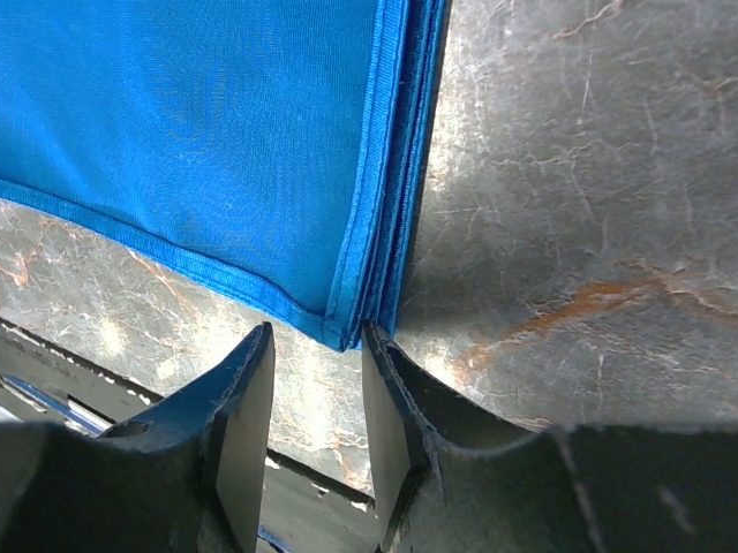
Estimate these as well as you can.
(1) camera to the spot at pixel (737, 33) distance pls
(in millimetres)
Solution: About 88 millimetres.
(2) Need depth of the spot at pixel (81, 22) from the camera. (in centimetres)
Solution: I'd estimate 16.2 centimetres.
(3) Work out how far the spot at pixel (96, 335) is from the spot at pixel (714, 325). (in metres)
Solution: roughly 0.272 metres
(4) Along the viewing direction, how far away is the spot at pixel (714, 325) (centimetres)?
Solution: It's roughly 10.9 centimetres from the lens.
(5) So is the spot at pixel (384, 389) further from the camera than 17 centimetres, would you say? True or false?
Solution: False.
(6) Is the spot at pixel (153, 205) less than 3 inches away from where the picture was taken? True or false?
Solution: False.
